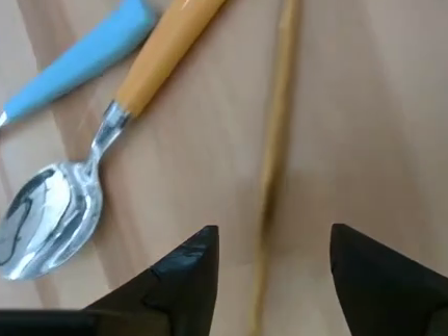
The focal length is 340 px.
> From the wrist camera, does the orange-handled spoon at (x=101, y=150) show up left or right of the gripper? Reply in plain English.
Relative to the gripper, the orange-handled spoon at (x=101, y=150) is on the left.
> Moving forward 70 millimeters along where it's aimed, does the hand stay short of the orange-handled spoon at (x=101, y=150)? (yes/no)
No.
